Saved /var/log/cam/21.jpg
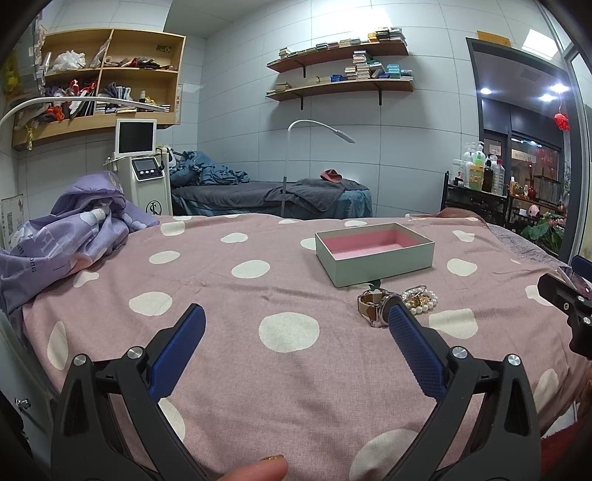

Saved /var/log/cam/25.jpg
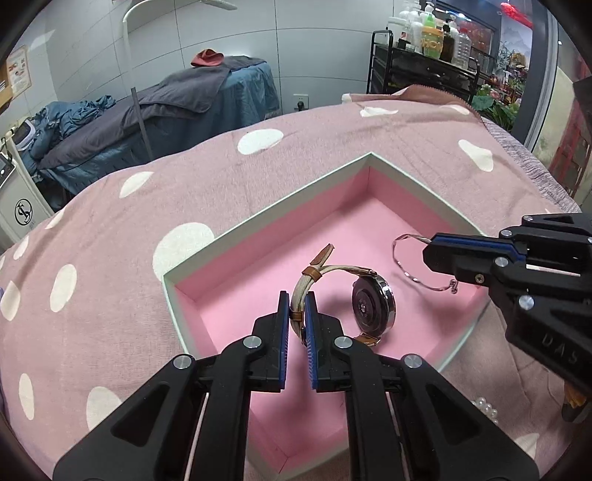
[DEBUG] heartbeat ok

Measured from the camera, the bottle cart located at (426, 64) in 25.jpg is 49.4 cm away.
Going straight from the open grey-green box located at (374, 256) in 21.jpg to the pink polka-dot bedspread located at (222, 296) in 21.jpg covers 24.0 cm.
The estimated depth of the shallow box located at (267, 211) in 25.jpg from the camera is 16.0 cm.
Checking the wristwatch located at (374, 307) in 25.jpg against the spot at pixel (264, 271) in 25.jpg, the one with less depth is the wristwatch located at (374, 307) in 25.jpg.
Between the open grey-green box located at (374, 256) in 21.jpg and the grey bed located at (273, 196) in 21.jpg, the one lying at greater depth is the grey bed.
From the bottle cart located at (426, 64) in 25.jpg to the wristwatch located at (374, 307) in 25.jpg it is 82.0 cm.
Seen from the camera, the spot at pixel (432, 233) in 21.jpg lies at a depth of 52.5 cm.
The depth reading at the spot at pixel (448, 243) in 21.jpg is 45.4 cm.
